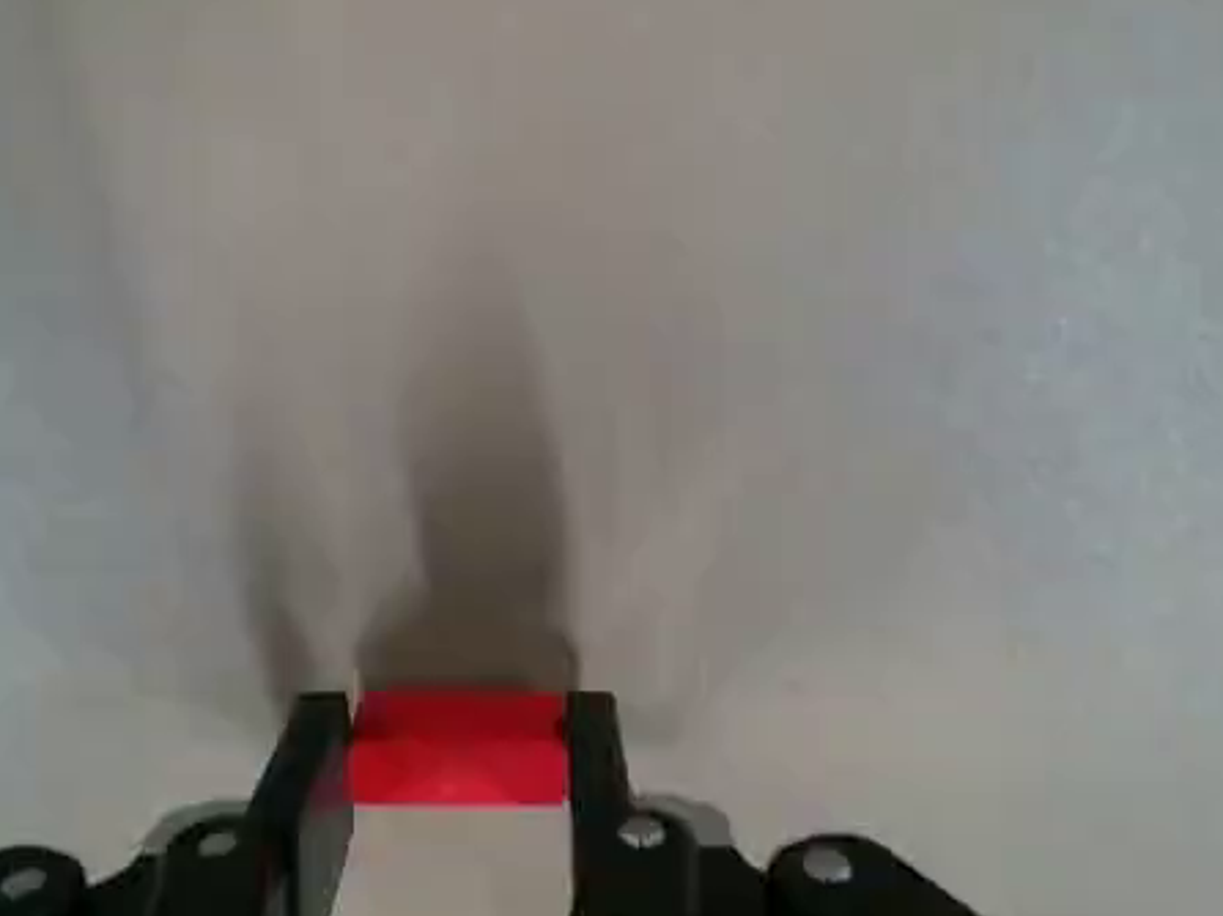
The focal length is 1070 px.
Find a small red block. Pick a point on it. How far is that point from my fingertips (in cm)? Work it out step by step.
Where the fingertips would meet: at (463, 739), depth ≈ 15.6 cm
Small red block: at (429, 744), depth ≈ 14.9 cm
Ahead = object depth − fingertip depth = 14.9 − 15.6 = -0.7 cm
Right of the fingertips ≈ -0.4 cm
Down from the fingertips ≈ -0.1 cm
Distance = √(ahead² + right² + down²) = √((-0.7)² + (-0.4)² + (-0.1)²) = 0.8 cm
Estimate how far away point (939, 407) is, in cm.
15.1
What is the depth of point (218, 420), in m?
0.155
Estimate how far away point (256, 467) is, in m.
0.156
